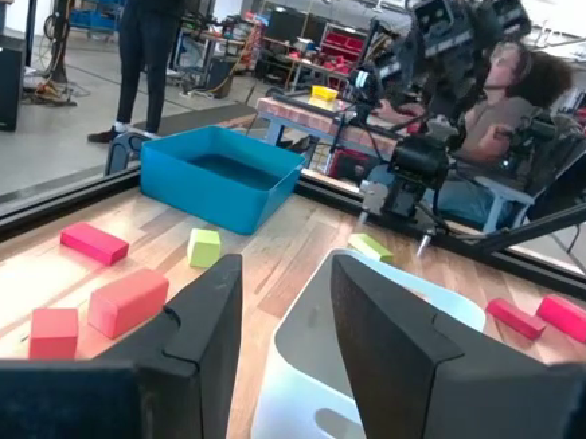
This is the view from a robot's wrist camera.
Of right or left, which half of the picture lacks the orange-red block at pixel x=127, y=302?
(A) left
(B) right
(B) right
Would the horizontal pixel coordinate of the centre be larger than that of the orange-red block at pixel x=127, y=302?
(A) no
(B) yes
(B) yes
